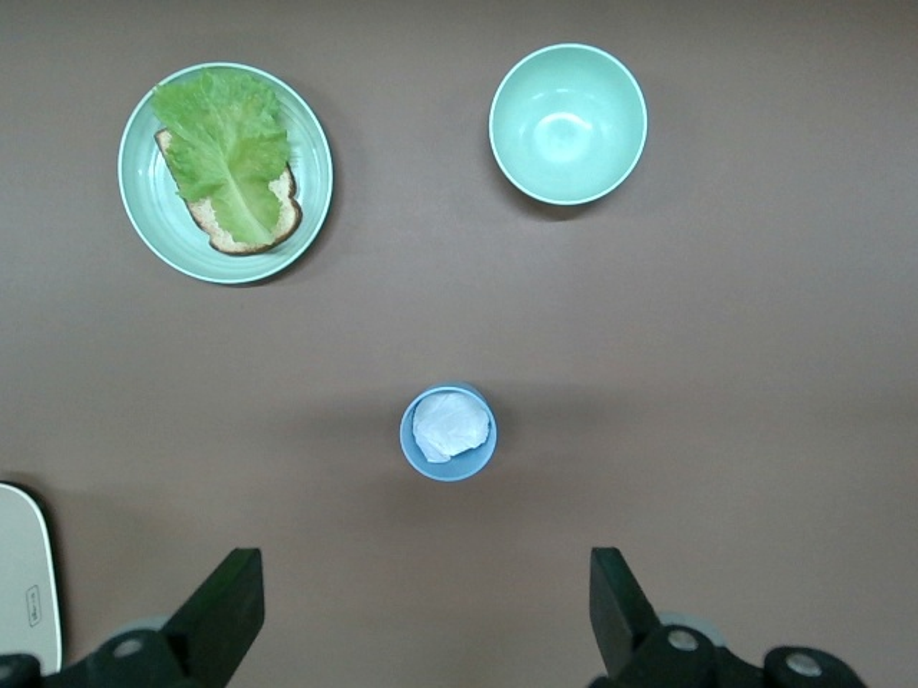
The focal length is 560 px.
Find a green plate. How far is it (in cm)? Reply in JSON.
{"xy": [161, 218], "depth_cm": 52.9}
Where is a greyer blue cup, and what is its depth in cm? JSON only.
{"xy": [469, 462], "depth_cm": 49.0}
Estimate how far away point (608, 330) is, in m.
0.545
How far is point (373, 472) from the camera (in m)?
0.563
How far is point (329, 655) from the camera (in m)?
0.584
